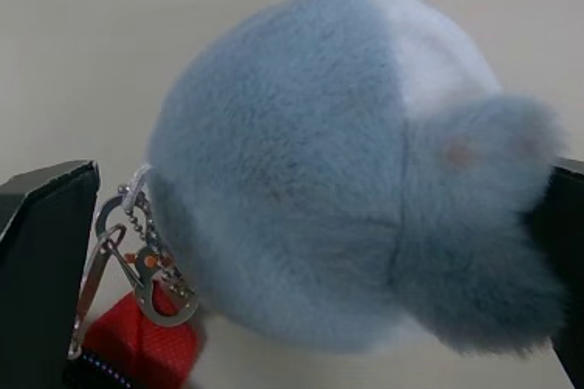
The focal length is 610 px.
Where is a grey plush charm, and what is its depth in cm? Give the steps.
Position in the image: (343, 165)
Opposite edges: (151, 166), (553, 166)
Apparent size = 553 − 151 = 402 px
True size ≈ 6.2 cm
Depth = focal length × true size ÷ apparent size = 610 × 6.2 ÷ 402 = 9.4 cm
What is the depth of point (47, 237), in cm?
7.9
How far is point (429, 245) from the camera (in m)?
0.084
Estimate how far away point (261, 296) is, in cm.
9.4
